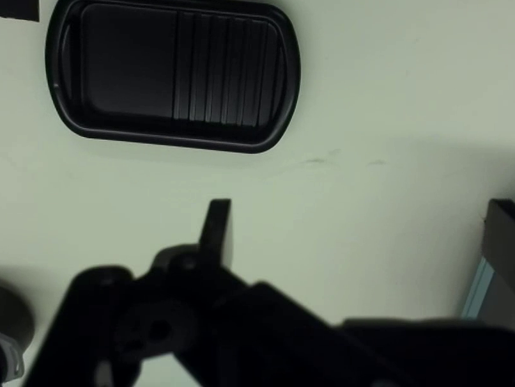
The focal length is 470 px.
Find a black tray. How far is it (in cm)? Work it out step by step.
Pixel: (173, 66)
Endpoints: (46, 57), (299, 81)
Apparent span = √((299 - 46)² + (81 - 57)²) = 254 px
Real span ≈ 25.9 cm
Depth = focal length × real span / apparent span = 470 × 25.9 / 254 = 47.9 cm
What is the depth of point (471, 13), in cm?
48.0
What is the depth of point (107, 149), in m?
0.529
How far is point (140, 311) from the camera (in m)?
0.111
